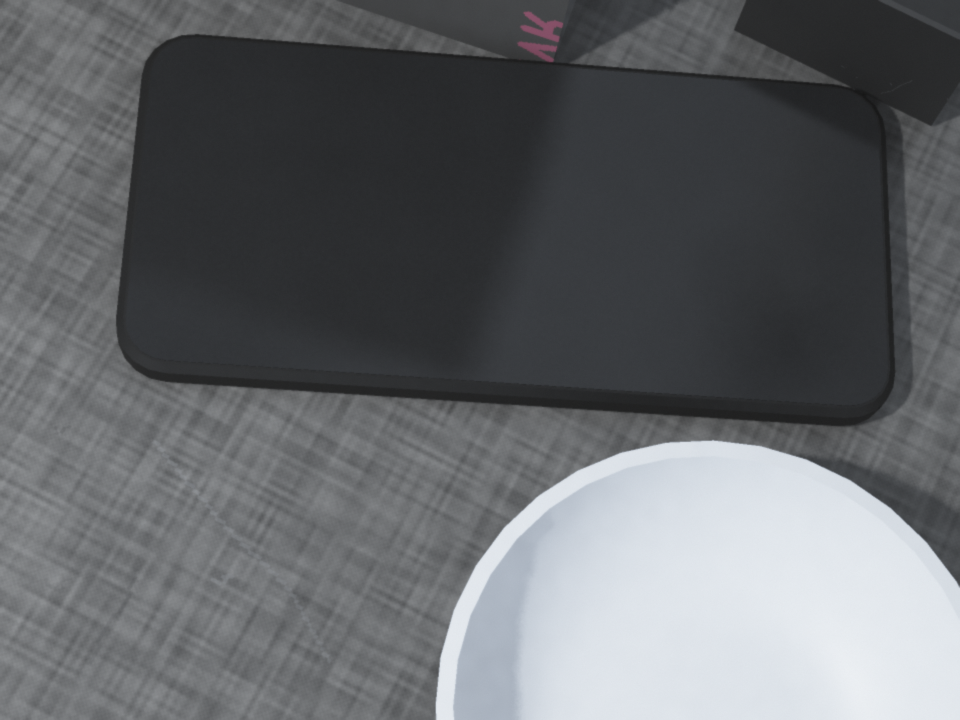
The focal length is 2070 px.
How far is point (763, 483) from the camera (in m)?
0.386
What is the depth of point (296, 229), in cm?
41.1
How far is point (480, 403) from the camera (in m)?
0.410
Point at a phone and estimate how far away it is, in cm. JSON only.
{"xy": [507, 233], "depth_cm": 41.5}
